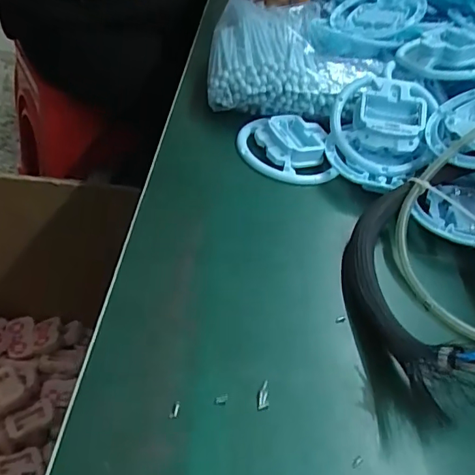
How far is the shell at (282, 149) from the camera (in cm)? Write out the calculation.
Edge pixels: (236, 148), (324, 148)
Real size ≈ 8.5 cm
Size in pixels = 324 − 236 = 88 px
Focal length ≈ 490 px
Depth = focal length × real size / size in pixels = 490 × 8.5 / 88 = 47.3 cm
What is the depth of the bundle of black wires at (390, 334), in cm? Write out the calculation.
Edge pixels: (376, 199), (423, 440)
Real size ≈ 17.6 cm
Size in pixels = √((423 − 376)² + (440 − 199)²) = 246 px
Depth = focal length × real size / size in pixels = 490 × 17.6 / 246 = 35.1 cm
